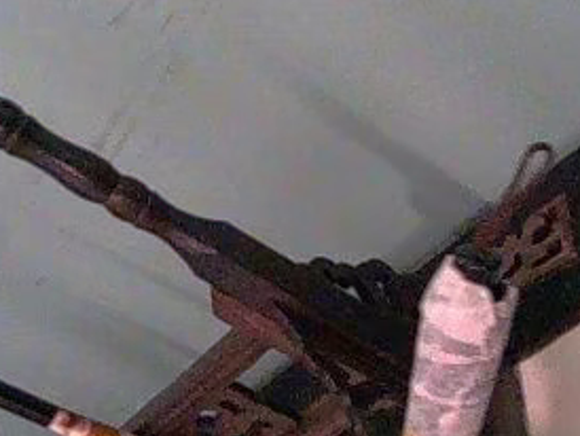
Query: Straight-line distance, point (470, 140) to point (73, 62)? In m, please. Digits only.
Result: 0.18
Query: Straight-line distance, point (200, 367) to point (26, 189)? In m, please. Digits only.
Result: 0.17
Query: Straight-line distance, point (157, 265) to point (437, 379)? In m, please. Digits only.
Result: 0.32
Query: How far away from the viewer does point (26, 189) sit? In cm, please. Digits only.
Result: 42
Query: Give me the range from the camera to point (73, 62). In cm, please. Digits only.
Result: 36
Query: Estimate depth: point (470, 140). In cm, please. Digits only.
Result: 37
